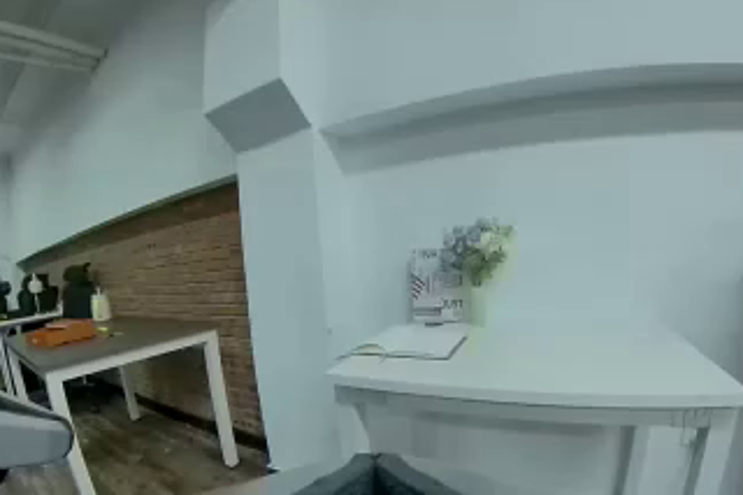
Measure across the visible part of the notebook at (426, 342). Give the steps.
Real span ≈ 25.3 cm
Edge pixels: (365, 342), (460, 342)
Span in pixels = 460 - 365 = 95 px
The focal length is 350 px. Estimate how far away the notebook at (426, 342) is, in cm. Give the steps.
Depth = focal length * real span / span in pixels = 350 * 25.3 / 95 = 93.2 cm
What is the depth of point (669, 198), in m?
0.868
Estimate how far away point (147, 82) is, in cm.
181.3
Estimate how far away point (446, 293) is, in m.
1.168
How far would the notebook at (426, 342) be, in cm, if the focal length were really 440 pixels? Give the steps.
Depth = focal length * real span / span in pixels = 440 * 25.3 / 95 = 117.2 cm
